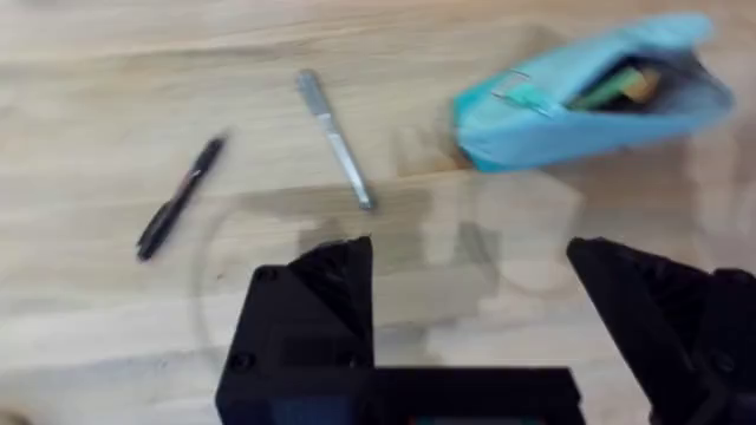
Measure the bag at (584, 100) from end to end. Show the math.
Physical size ≈ 23.2 cm
Edges: (457, 138), (702, 66)
Size in the image = √((702 − 457)² + (138 − 66)²) = 255 px
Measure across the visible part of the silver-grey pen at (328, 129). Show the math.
Physical size ≈ 14.0 cm
Edges: (302, 71), (365, 209)
Size in the image = √((365 − 302)² + (209 − 71)²) = 152 px
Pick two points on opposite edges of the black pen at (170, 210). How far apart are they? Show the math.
Physical size ≈ 12.7 cm
Edges: (139, 257), (219, 137)
Size in the image = √((219 − 139)² + (257 − 137)²) = 144 px
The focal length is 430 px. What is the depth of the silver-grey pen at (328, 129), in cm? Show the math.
Distance = focal length × physical size / size in the image = 430 × 14.0 / 152 = 39.6 cm
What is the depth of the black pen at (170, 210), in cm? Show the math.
Distance = focal length × physical size / size in the image = 430 × 12.7 / 144 = 37.9 cm
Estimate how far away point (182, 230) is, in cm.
39.1
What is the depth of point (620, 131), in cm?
33.9
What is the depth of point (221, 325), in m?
0.392
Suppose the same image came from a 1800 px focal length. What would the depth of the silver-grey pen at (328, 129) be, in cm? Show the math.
Distance = focal length × physical size / size in the image = 1800 × 14.0 / 152 = 165.8 cm
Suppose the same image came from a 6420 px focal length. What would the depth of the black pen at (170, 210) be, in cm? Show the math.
Distance = focal length × physical size / size in the image = 6420 × 12.7 / 144 = 566.2 cm
